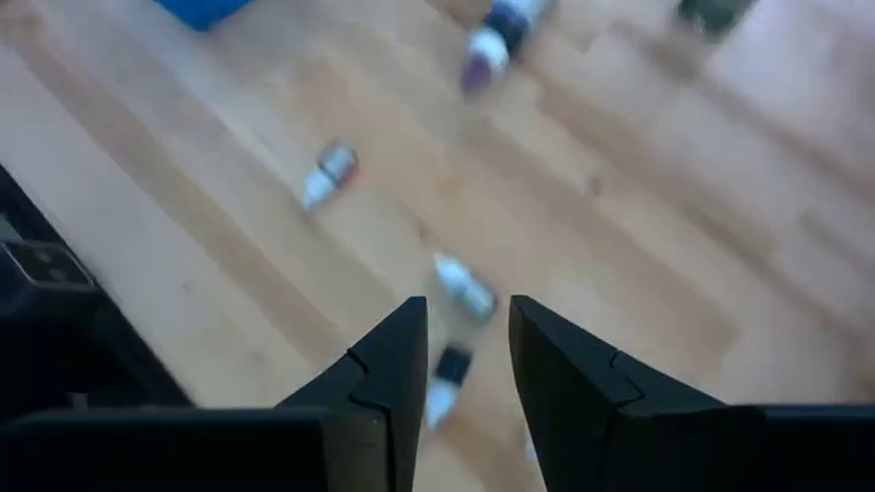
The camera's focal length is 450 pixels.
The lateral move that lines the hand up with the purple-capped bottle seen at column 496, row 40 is 3.0 cm right.
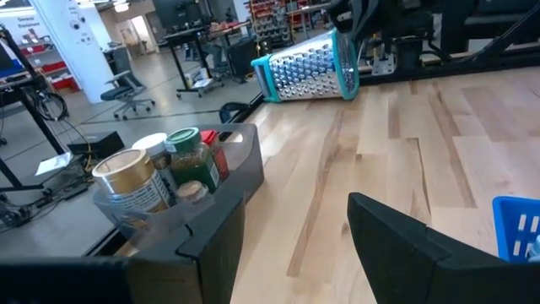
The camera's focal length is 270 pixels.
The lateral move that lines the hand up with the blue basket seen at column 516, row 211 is 17.6 cm right.
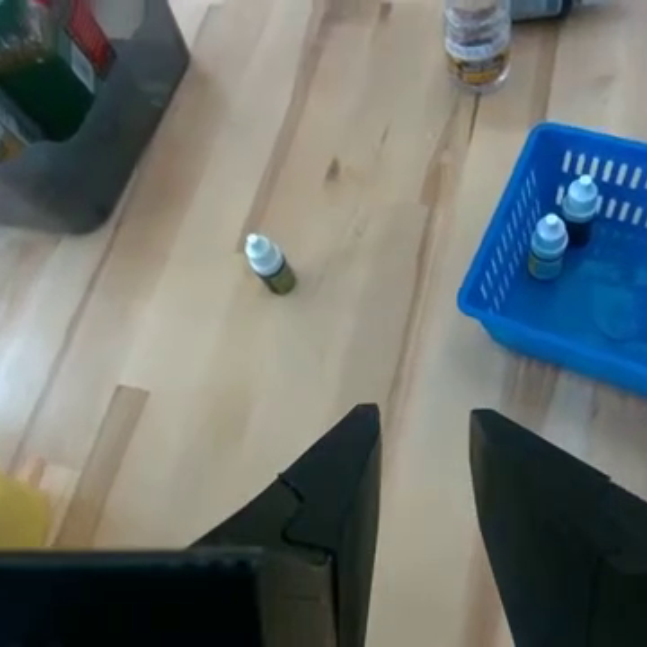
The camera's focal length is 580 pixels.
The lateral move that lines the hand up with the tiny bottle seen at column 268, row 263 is 6.8 cm left.
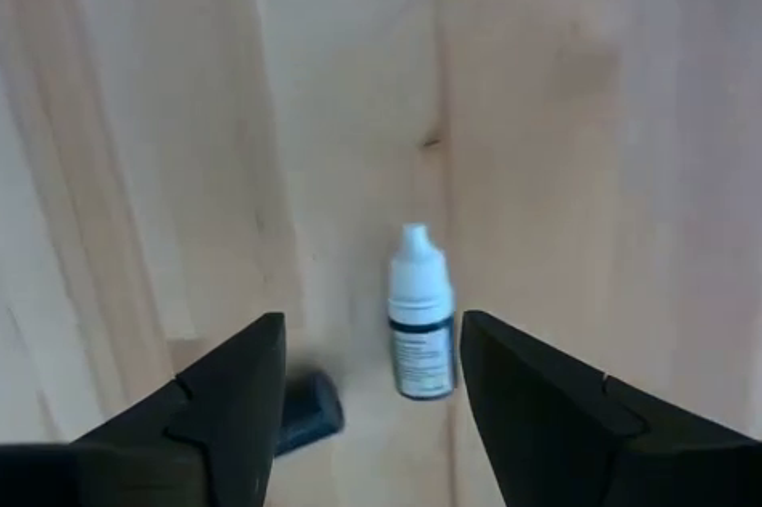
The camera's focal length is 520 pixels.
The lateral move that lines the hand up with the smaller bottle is 1.1 cm right.
